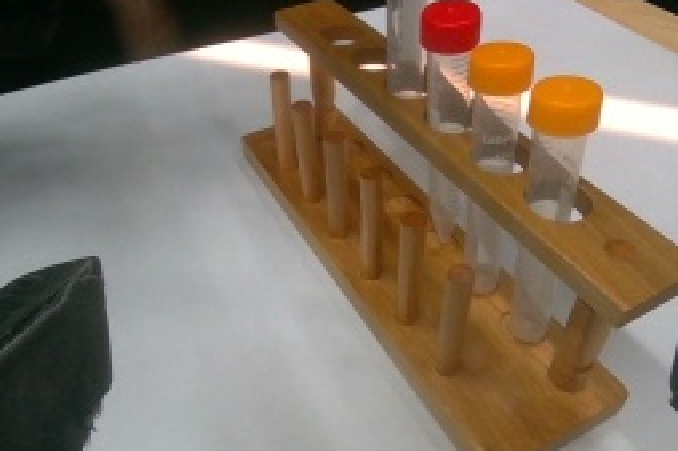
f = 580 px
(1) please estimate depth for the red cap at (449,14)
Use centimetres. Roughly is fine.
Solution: About 20 centimetres.
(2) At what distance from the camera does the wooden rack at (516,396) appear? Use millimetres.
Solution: About 225 millimetres.
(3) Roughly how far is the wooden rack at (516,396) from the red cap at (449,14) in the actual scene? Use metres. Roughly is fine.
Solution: About 0.14 metres.
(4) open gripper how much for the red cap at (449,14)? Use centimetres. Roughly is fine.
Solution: About 2 centimetres.
